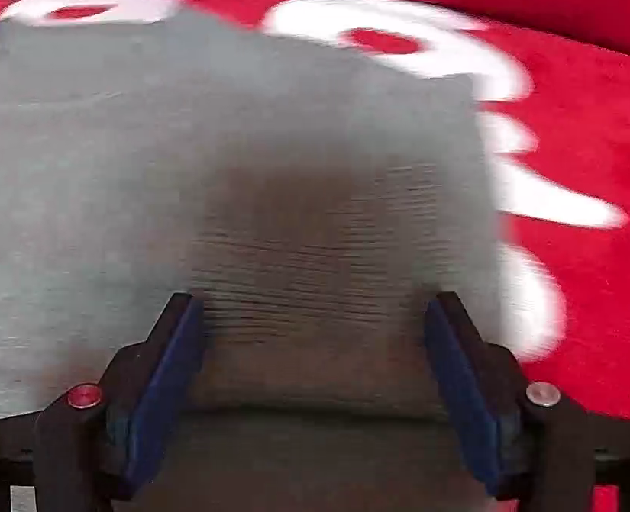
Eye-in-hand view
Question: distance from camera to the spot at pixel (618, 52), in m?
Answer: About 0.253 m.

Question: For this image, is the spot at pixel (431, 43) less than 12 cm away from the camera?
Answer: No.

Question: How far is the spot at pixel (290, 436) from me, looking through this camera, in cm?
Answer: About 11.4 cm.

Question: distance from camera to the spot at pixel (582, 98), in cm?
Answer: About 22.4 cm.

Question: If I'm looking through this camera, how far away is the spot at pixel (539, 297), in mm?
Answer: About 156 mm.

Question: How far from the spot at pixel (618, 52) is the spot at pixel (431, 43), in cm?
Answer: About 15.1 cm.

